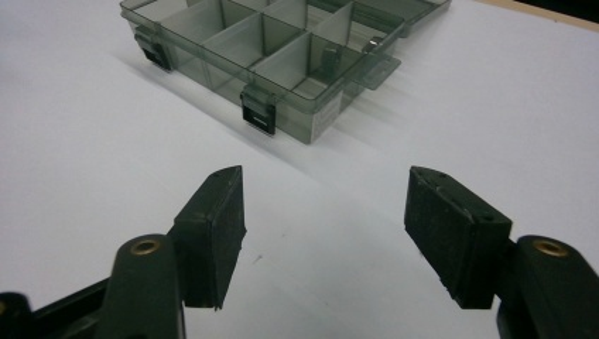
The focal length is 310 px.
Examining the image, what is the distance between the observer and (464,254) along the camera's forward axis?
7.2cm

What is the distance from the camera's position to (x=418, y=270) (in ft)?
0.54

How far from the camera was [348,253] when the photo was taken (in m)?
0.17

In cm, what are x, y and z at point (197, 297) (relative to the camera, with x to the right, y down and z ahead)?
(-2.4, 3.1, 7.4)

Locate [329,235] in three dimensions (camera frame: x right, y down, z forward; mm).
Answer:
(18, 37, 176)

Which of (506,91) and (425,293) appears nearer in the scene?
(425,293)

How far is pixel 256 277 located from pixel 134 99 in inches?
6.89

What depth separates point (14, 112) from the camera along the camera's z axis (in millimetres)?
230

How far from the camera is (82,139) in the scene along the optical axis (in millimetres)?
215

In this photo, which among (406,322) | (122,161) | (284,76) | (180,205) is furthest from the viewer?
(284,76)

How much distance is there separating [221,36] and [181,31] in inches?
1.97

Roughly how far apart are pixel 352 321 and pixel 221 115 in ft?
0.55

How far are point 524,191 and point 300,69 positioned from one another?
0.18 meters

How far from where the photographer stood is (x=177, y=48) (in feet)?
0.76

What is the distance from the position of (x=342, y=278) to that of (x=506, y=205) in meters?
0.12

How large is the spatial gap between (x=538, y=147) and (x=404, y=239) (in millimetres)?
135

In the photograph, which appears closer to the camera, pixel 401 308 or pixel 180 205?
pixel 401 308

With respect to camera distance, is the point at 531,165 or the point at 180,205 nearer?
the point at 180,205

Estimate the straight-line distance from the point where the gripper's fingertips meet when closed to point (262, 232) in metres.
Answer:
0.08

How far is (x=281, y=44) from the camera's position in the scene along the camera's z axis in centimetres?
25.3

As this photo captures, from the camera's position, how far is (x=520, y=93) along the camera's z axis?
256 mm

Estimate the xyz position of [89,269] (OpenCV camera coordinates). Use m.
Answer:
(-0.110, 0.052, 0.161)

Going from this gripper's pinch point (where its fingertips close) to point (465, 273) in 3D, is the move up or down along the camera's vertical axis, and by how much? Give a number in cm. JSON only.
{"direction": "down", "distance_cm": 1.7}

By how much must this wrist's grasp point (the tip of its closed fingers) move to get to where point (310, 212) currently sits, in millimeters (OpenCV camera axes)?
(-2, 17, 72)

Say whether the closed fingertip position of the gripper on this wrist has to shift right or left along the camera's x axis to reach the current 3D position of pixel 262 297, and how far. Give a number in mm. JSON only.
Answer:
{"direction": "left", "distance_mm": 27}

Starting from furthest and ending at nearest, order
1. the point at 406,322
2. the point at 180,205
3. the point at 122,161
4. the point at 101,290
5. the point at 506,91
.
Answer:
the point at 506,91 > the point at 122,161 > the point at 180,205 > the point at 406,322 > the point at 101,290

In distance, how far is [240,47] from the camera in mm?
246
